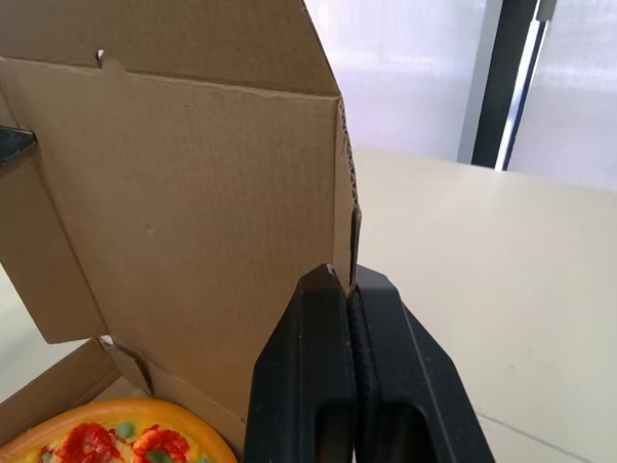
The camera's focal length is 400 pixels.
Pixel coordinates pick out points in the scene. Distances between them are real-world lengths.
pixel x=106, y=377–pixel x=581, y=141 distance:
715 millimetres
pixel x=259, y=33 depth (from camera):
92 millimetres
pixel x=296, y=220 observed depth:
116 millimetres
